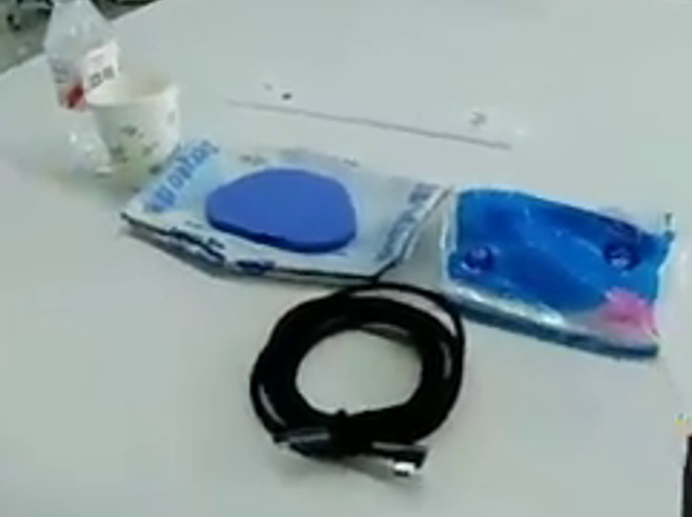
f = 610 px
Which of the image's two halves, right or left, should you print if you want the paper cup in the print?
Left
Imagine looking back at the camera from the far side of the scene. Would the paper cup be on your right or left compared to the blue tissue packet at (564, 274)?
Right
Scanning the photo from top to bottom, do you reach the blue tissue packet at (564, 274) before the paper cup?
No
